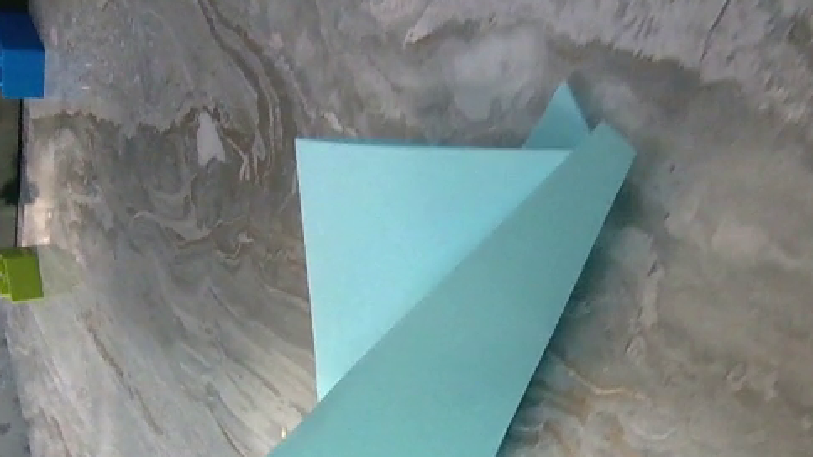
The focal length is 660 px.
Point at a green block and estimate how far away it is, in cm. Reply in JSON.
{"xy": [15, 267], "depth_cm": 44.6}
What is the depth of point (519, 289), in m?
0.12
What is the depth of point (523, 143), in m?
0.12
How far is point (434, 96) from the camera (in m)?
0.14
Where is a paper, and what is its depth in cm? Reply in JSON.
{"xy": [445, 252], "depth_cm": 13.8}
